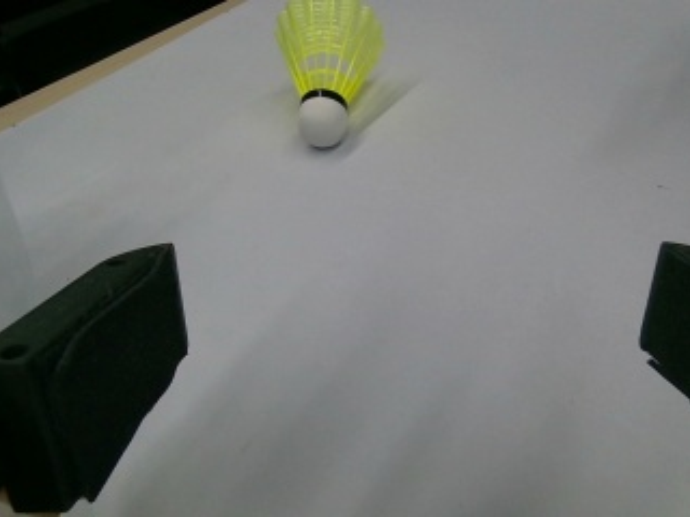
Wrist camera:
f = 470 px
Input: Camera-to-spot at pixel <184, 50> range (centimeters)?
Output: 38.4
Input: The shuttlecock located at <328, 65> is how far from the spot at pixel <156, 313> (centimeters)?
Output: 20.3
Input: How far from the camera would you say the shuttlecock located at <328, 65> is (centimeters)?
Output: 24.9
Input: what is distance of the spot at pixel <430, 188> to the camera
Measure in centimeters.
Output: 21.9
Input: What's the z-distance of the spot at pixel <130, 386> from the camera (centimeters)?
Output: 7.5
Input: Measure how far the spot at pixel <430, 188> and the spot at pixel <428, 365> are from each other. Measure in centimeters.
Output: 9.6
